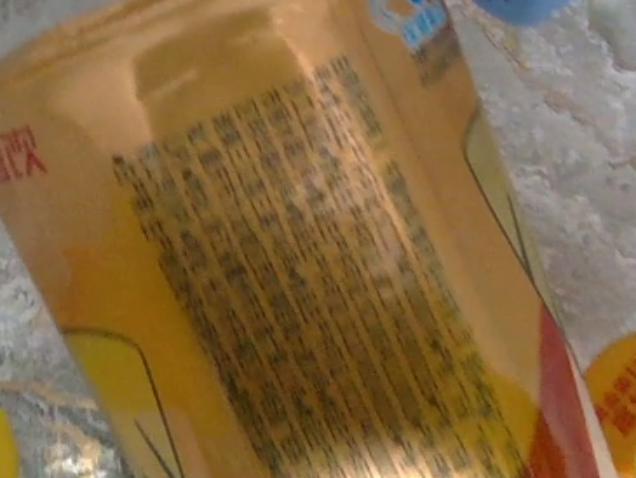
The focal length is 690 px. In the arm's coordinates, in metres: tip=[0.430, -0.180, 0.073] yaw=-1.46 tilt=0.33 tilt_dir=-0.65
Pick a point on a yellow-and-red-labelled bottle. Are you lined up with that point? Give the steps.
Yellow-and-red-labelled bottle: pixel (272, 257)
Where the gripper would land: (324, 445)
Error right in the picture ≈ -0.008 m
Error up in the picture ≈ 0.032 m
Picture right, in the arm's axes = (cos(yaw), sin(yaw)) = (cos(-1.46), sin(-1.46)) = (0.111, -0.994)
Picture up, in the arm's axes = (-sin(yaw), cos(yaw)) = (0.994, 0.111)
Move = error right * picture right + error up * picture up = -0.008 * (0.111, -0.994) + 0.032 * (0.994, 0.111) = (0.031, 0.012) m
Goal = tip + move = (0.430, -0.180) + (0.031, 0.012) = (0.461, -0.168) m
Length of the move = sqrt(0.031^2 + 0.012^2) = 0.033 m
Lined up (within 0.02 m)? 0.033 >= 0.02, so no
